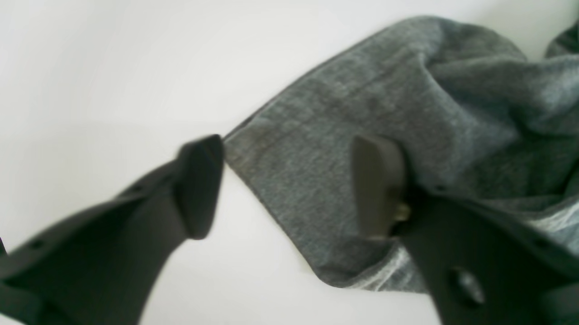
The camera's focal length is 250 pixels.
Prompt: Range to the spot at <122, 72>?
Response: Roughly 16.0 cm from the viewpoint.

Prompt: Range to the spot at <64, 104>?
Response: Roughly 16.9 cm from the viewpoint.

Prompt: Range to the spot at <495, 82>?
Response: Roughly 13.1 cm from the viewpoint.

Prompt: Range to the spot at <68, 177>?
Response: Roughly 18.0 cm from the viewpoint.

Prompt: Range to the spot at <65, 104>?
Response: Roughly 16.9 cm from the viewpoint.

